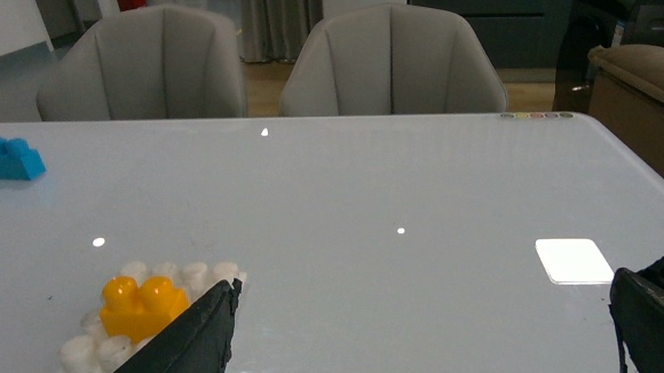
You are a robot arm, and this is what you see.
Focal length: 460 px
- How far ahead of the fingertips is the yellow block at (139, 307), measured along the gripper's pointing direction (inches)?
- 7.7 in
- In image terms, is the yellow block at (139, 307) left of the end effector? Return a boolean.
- true
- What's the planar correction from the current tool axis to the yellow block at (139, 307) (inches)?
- 7.8 in left; 8.2 in down
